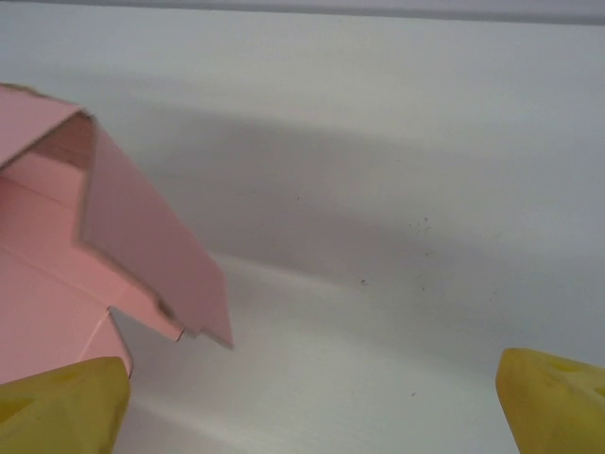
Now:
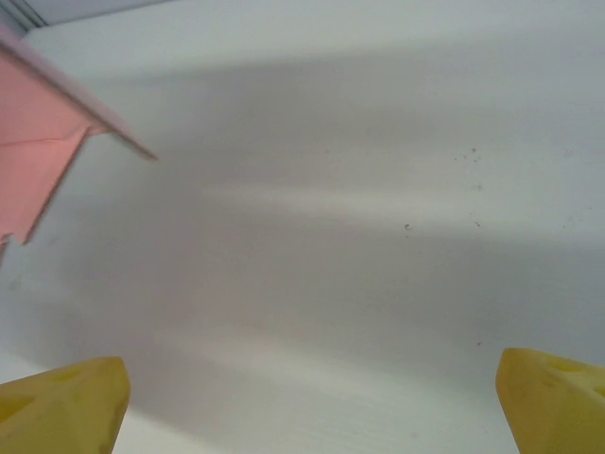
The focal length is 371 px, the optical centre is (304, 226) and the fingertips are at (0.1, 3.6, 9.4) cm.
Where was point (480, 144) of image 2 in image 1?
[432, 214]
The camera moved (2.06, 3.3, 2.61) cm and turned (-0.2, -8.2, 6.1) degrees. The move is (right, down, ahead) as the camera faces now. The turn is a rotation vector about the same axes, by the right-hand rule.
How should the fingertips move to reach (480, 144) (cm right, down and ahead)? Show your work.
Same point in image 1: (432, 214)
Lens distortion: small
Corrected for the turn = (432, 214) rotated by (0.2, 8.2, -6.1) degrees = (493, 195)
Parallax in y = 195 - 144 = 51 px
Pixels from centre = 195 - 226 = -31 px
Depth = (focal length · move down - pixels from centre · move ahead) / parallax = (371 · 3.3 - (-31) · 2.61) / 51 = (1224.3 - (-80.91)) / 51 = 1305.21 / 51 = 25.6 cm
Right of the camera = (x - centre x) · depth / focal length = (480 - 304) · 25.6 / 371 = 12.1 cm
Down from the camera = (y - centre y) · depth / focal length = (144 - 226) · 25.6 / 371 = -5.7 cm
From the fingertips = (right, down, depth) - fingertips = (12.1, -5.7, 25.6) - (0.1, 3.6, 9.4) = (12.0, -9.3, 16.2) cm
Between the fingers? no
